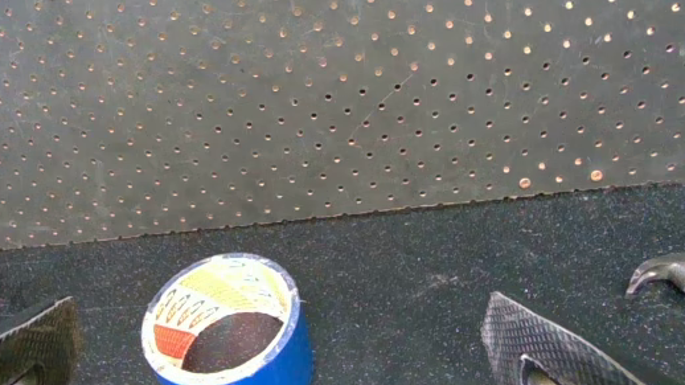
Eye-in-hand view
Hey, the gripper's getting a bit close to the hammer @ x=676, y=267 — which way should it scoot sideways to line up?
right
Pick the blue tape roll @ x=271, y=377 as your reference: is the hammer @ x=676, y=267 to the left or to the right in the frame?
right
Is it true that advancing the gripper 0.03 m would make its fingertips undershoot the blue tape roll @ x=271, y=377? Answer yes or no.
yes
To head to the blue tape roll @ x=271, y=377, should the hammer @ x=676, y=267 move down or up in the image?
down
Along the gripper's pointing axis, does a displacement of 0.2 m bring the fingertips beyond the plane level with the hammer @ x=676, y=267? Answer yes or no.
yes
